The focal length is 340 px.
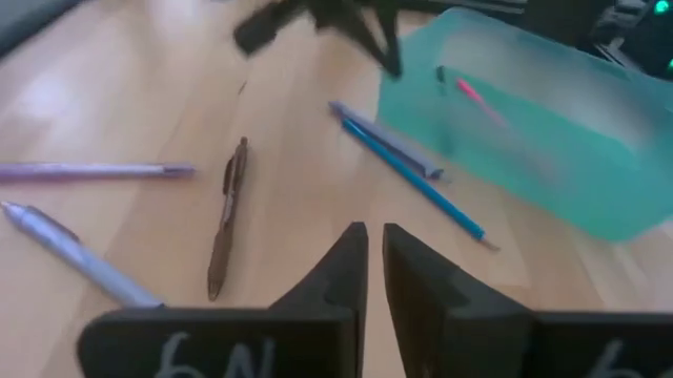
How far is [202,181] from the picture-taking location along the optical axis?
264mm

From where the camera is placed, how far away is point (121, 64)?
358mm

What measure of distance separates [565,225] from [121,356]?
13.02 inches

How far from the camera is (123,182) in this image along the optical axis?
0.252 m

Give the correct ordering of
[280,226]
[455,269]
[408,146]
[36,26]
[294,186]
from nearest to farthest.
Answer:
[455,269] < [280,226] < [294,186] < [408,146] < [36,26]

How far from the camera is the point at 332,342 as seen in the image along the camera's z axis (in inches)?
1.36

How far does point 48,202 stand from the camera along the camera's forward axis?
0.232m

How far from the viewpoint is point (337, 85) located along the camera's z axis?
0.387 meters

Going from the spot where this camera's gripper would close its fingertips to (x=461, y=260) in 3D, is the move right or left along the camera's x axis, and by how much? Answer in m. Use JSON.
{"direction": "right", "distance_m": 0.080}

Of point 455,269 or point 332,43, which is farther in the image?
point 332,43

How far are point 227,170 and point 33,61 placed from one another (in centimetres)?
25.8

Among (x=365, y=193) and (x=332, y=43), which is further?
(x=332, y=43)

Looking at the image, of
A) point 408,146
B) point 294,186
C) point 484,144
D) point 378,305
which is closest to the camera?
point 378,305

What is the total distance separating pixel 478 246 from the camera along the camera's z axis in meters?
0.258

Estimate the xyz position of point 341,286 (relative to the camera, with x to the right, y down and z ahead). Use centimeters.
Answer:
(0.1, 1.9, 6.7)

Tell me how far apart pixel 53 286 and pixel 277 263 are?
12.8 cm

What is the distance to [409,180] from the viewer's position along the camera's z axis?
0.961ft

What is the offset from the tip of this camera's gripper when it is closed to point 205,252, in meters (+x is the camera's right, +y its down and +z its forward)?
(-0.096, 0.024, 0.114)

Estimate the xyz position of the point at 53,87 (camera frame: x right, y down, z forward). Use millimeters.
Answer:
(-265, -94, 317)

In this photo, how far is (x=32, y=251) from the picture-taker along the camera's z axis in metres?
0.207

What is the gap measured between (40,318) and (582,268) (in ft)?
1.157

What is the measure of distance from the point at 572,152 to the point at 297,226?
21.4 centimetres

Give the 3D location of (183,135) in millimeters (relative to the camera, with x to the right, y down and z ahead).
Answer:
(-133, -45, 296)

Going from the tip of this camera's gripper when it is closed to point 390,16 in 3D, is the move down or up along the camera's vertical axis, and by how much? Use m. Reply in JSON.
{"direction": "up", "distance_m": 0.144}

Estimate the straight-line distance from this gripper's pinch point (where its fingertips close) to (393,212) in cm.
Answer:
16.3

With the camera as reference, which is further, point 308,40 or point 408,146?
point 308,40

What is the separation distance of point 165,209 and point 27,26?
1.061 ft
